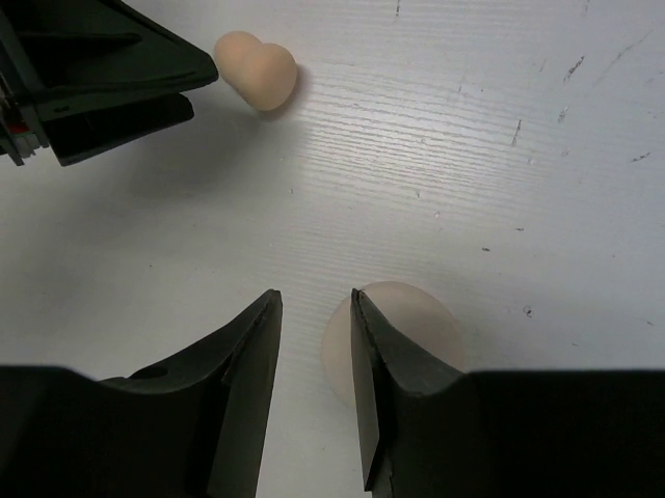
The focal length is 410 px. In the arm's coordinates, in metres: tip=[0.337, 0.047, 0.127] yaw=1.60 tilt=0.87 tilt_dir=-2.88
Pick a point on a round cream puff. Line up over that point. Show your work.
Round cream puff: at (416, 323)
Where the gripper would land: (370, 273)
Offset right in the image ~ 0.029 m
Offset up in the image ~ -0.028 m
Image right, in the arm's axes = (cos(yaw), sin(yaw)) = (cos(1.60), sin(1.60)) = (-0.029, 1.000)
Image up, in the arm's axes = (-sin(yaw), cos(yaw)) = (-1.000, -0.029)
Move = offset right * image right + offset up * image up = 0.029 * (-0.029, 1.000) + (-0.028) * (-1.000, -0.029) = (0.027, 0.030) m
New position = tip + move = (0.337, 0.047) + (0.027, 0.030) = (0.364, 0.077) m
Distance to move = sqrt(0.027**2 + 0.030**2) = 0.040 m
Lined up to begin with (within 0.02 m)? 0.040 >= 0.02, so no
